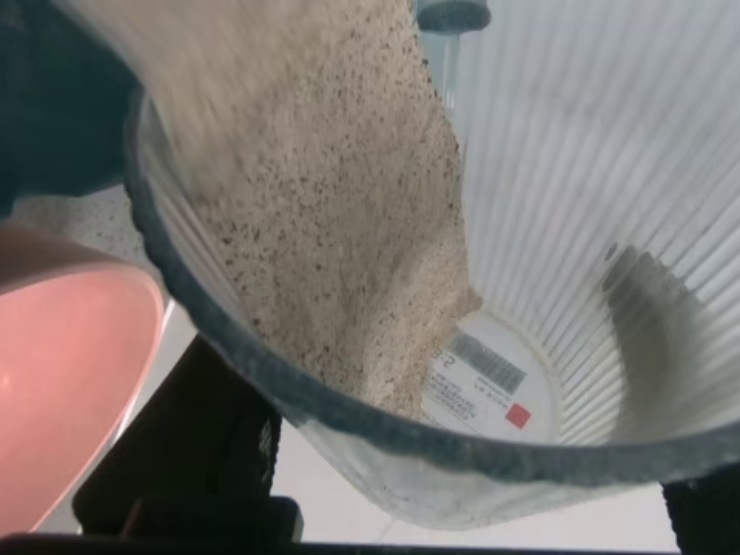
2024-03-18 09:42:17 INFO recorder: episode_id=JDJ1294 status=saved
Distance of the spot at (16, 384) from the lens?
Approx. 19.1 centimeters
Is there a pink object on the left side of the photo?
Yes, a pink object with a rounded rim is visible on the left side.
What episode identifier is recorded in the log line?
JDJ1294
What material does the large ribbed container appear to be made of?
It appears to be made of translucent plastic.
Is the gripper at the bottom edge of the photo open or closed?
The gripper appears to be open, as its black parts are spread well apart.
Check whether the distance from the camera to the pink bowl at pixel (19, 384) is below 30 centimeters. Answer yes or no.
Yes
